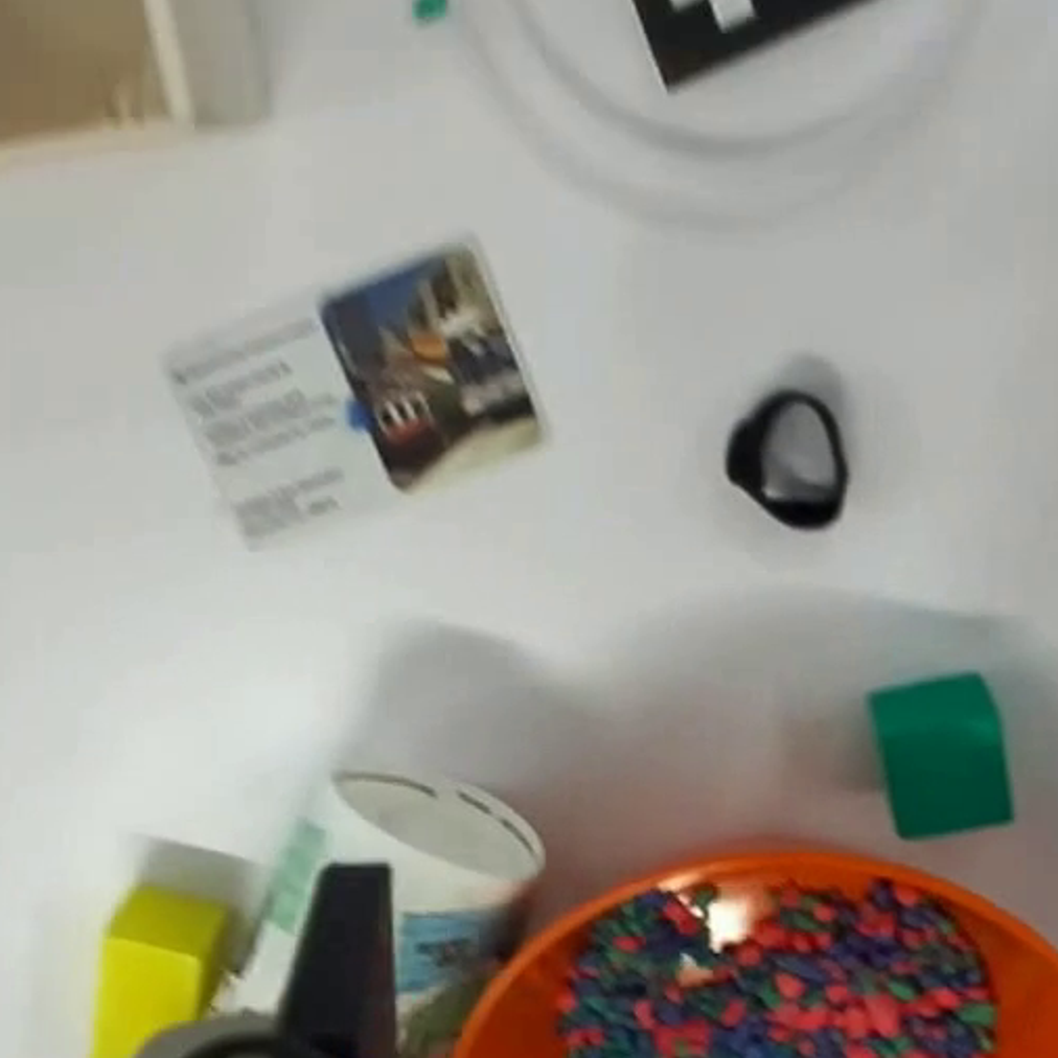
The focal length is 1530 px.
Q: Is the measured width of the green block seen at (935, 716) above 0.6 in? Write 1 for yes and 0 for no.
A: 1
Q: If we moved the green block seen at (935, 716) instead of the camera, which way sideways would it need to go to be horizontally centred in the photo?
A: left
